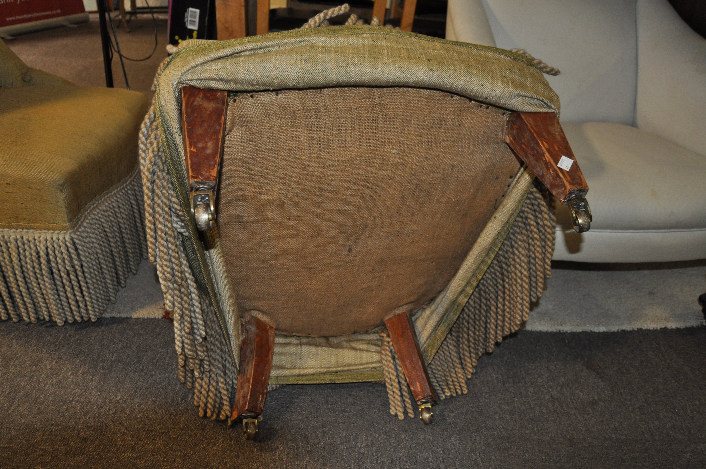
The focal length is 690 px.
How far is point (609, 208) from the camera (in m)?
1.313
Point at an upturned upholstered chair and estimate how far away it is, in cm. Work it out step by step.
Location: (349, 209)
Edge pixels: (151, 255), (575, 159)
Span in pixels = sqrt((575 - 151)^2 + (255 - 159)^2) = 435 px
Real span: about 60.0 cm
Depth = focal length * real span / span in pixels = 690 * 60.0 / 435 = 95.2 cm
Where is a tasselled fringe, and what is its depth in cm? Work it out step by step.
Location: (182, 286)
Edge pixels: (150, 108), (218, 417)
Span in pixels = sqrt((218 - 150)^2 + (417 - 108)^2) = 316 px
Real span: about 46.5 cm
Depth = focal length * real span / span in pixels = 690 * 46.5 / 316 = 101.5 cm
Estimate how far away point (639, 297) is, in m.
1.608
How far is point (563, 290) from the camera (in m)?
1.621
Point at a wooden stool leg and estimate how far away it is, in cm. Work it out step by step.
Location: (253, 373)
Edge pixels: (246, 438), (259, 319)
Span in pixels = sqrt((259 - 246)^2 + (438 - 319)^2) = 120 px
Real span: about 19.5 cm
Depth = focal length * real span / span in pixels = 690 * 19.5 / 120 = 112.1 cm
